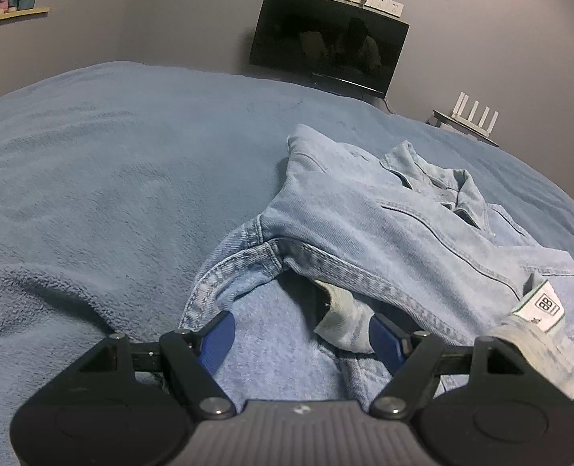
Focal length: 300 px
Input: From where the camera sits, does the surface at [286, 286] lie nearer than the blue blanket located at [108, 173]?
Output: Yes.
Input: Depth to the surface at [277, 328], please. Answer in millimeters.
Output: Around 172 mm.
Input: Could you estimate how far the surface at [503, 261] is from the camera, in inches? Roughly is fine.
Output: Around 12 in.
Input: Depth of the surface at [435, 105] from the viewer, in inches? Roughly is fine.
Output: Around 59 in.
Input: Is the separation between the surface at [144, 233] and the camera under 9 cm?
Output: No.
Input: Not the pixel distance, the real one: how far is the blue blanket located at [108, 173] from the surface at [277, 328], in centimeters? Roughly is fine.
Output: Around 21 cm.
